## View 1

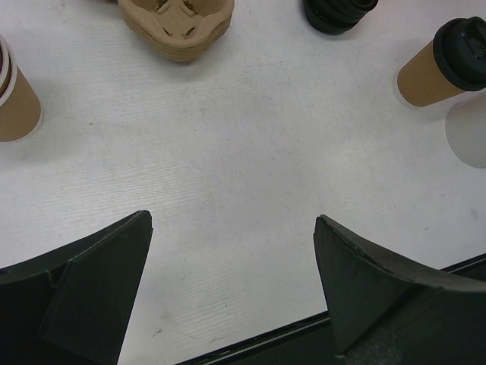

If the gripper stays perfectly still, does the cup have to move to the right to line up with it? No.
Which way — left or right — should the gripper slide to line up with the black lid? Right.
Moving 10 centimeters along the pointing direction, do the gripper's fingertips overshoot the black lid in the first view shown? No.
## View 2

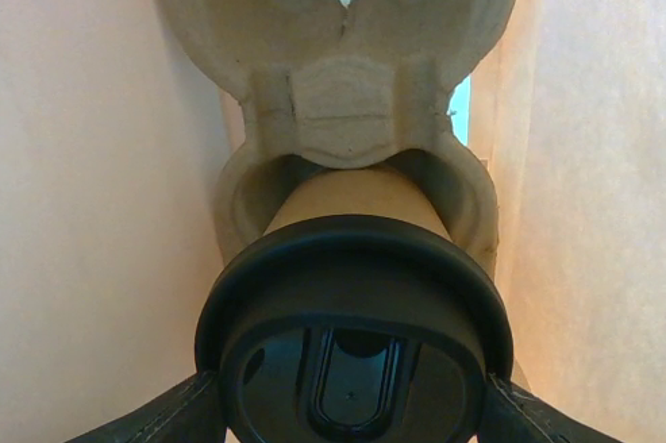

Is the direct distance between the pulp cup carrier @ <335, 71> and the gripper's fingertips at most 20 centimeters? Yes.
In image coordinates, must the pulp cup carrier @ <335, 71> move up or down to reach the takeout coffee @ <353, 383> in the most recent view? Down.
